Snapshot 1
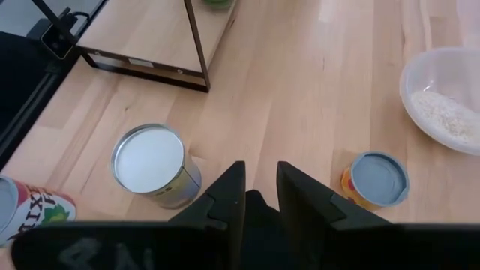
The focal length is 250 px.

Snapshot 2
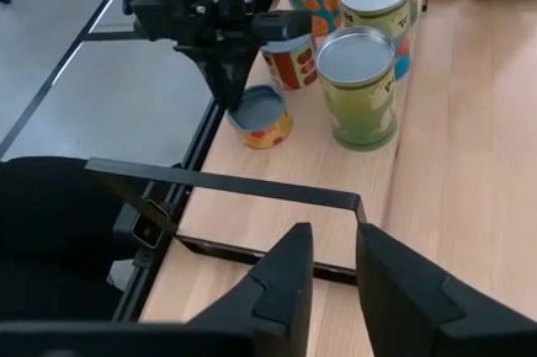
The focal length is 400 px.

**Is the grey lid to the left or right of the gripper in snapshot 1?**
Right.

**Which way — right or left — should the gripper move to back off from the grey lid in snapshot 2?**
Left.

